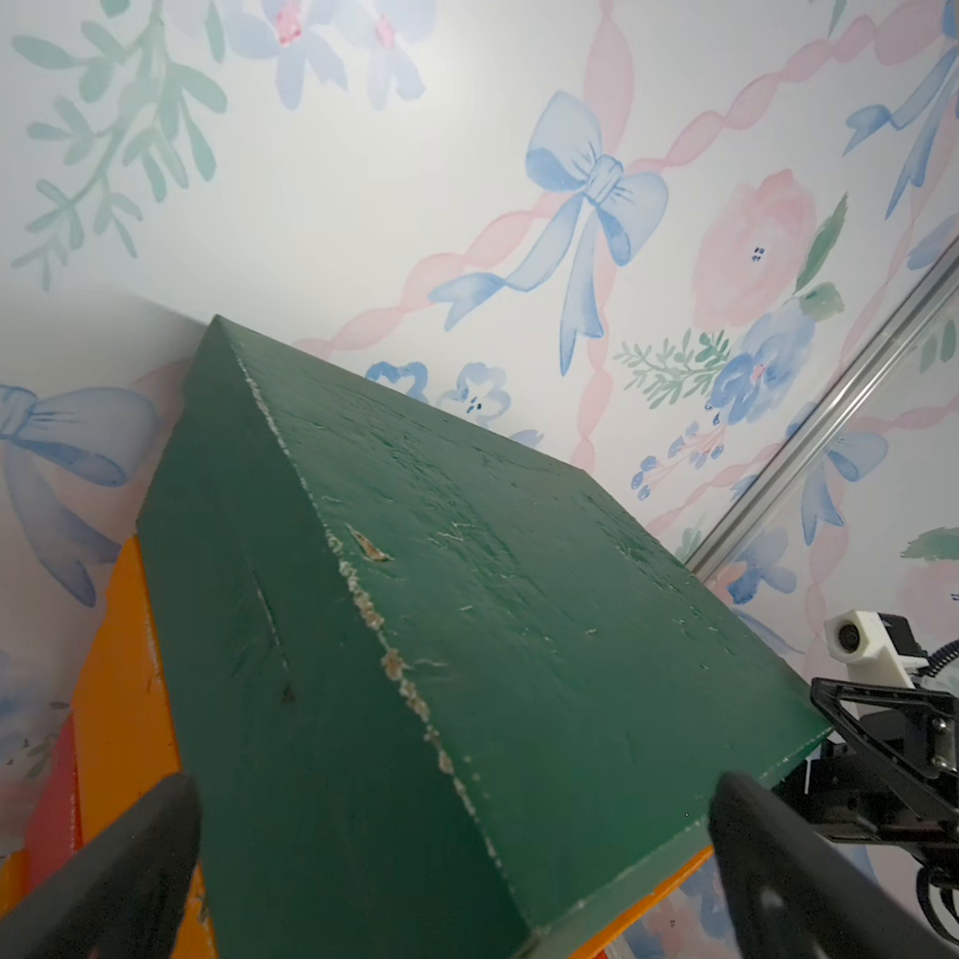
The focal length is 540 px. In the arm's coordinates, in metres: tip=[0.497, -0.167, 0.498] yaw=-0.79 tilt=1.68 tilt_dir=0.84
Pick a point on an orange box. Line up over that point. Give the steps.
Orange box: at (113, 706)
Spot straight below the gripper: (442, 819)
Error right in the image ~ -0.090 m
Error up in the image ~ 0.138 m
Image right, in the arm's axes = (cos(yaw), sin(yaw)) = (cos(-0.79), sin(-0.79)) = (0.704, -0.710)
Image up, in the arm's axes = (-sin(yaw), cos(yaw)) = (0.710, 0.704)
Move = error right * image right + error up * image up = -0.090 * (0.704, -0.710) + 0.138 * (0.710, 0.704) = (0.035, 0.161) m
Target = tip + move = (0.497, -0.167) + (0.035, 0.161) = (0.532, -0.006) m
Distance to move = sqrt(0.035**2 + 0.161**2) = 0.165 m
Lined up to begin with (within 0.02 m)? 0.165 >= 0.02, so no
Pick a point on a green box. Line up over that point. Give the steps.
Green box: at (451, 582)
Spot straight below the gripper: (442, 819)
Error right in the image ~ 0.000 m
Error up in the image ~ 0.078 m
Image right, in the arm's axes = (cos(yaw), sin(yaw)) = (cos(-0.79), sin(-0.79)) = (0.704, -0.710)
Image up, in the arm's axes = (-sin(yaw), cos(yaw)) = (0.710, 0.704)
Move = error right * image right + error up * image up = 0.000 * (0.704, -0.710) + 0.078 * (0.710, 0.704) = (0.055, 0.055) m
Target = tip + move = (0.497, -0.167) + (0.055, 0.055) = (0.552, -0.112) m
Distance to move = sqrt(0.055**2 + 0.055**2) = 0.078 m
Lined up to begin with (within 0.02 m)? 0.078 >= 0.02, so no
